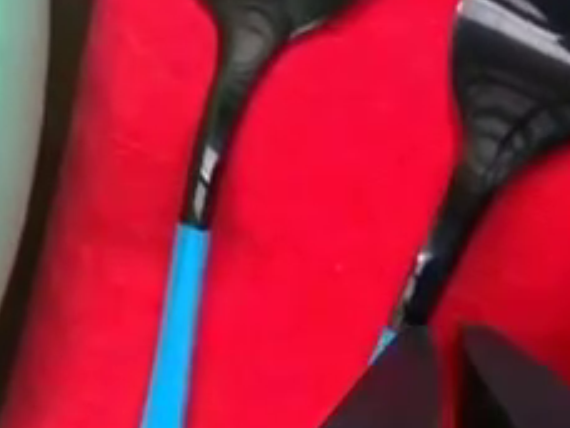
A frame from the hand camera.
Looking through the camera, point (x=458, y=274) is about 10.9 cm away.
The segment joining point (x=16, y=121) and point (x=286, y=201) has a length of 3.8 cm.
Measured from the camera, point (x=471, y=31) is 10.3 cm away.
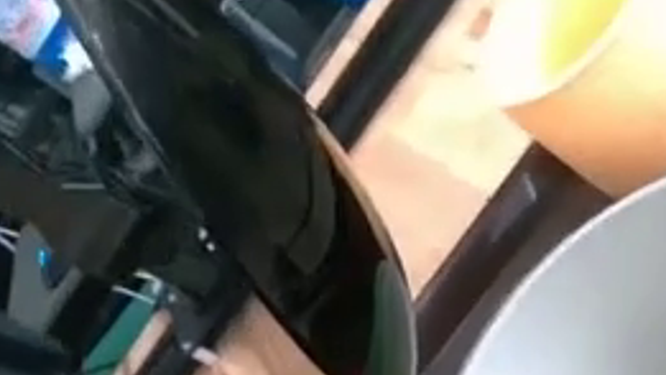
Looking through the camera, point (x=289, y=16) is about 350.3 cm away.
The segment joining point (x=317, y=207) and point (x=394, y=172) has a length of 51.1 cm.
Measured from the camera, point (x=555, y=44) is 36.5 cm away.
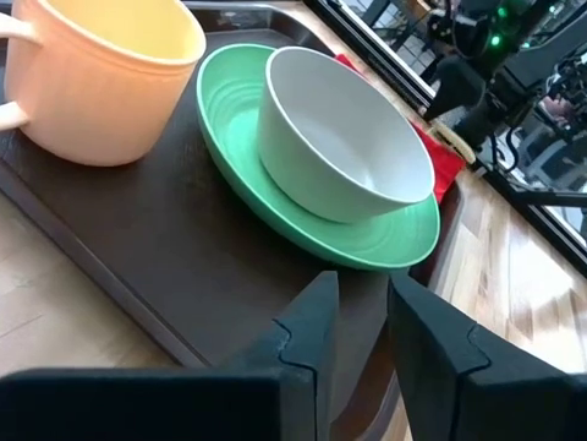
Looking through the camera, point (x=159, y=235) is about 25.6 cm away.
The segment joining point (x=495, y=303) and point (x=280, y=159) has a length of 31.0 cm.
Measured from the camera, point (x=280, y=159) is 30.1 cm away.
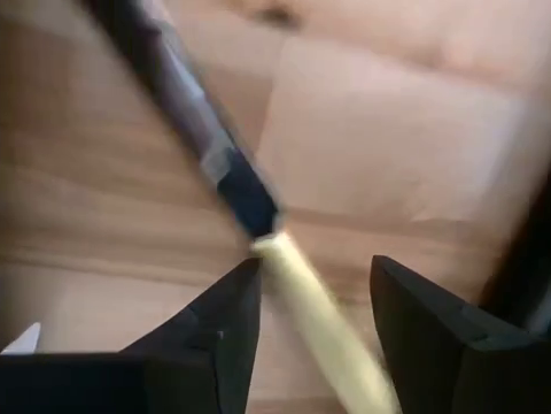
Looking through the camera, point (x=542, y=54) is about 9.6 cm away.
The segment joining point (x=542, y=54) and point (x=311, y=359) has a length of 11.4 cm.
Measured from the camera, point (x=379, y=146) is 10.1 cm away.
